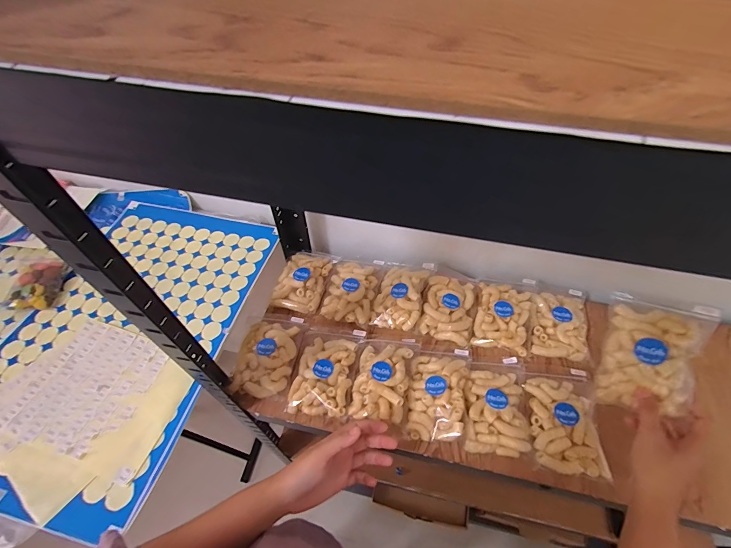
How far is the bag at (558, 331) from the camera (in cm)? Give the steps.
Edge pixels: (552, 287), (552, 374)
Real size ≈ 13.6 cm
Size in pixels = 374 − 287 = 87 px
Focal length ≈ 340 px
Depth = focal length × real size ÷ size in pixels = 340 × 13.6 ÷ 87 = 53.1 cm
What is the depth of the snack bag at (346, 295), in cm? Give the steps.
Edge pixels: (358, 262), (342, 323)
Real size ≈ 10.9 cm
Size in pixels = √((358 − 342)² + (323 − 262)²) = 63 px
Depth = focal length × real size ÷ size in pixels = 340 × 10.9 ÷ 63 = 58.8 cm
